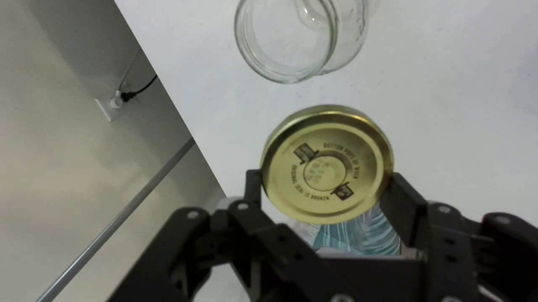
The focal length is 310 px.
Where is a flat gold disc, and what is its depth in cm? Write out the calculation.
Position in the image: (325, 163)
Endpoints: (260, 165), (393, 165)
Apparent size = 393 - 260 = 133 px
Physical size ≈ 6.5 cm
Depth = focal length * physical size / apparent size = 310 * 6.5 / 133 = 15.2 cm
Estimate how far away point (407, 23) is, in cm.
30.1
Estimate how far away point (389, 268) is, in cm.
9.1
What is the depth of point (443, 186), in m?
0.394
